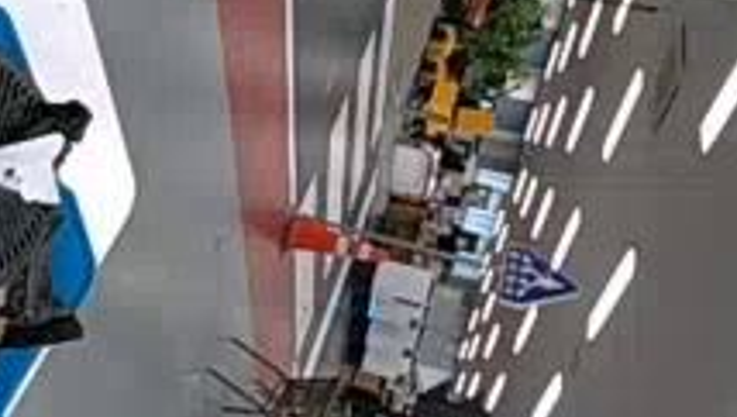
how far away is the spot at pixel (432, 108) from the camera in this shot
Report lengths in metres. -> About 10.06 meters.
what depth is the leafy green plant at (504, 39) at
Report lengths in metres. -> About 10.24 meters.
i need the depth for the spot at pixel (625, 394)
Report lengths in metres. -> About 5.57 meters.
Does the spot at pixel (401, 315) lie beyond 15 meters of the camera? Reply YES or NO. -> NO.
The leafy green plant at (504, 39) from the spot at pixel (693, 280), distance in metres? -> About 6.05 meters.
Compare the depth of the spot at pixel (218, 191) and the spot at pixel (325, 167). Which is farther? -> The spot at pixel (325, 167).
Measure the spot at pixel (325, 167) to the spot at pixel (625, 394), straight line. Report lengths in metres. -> About 2.77 meters.
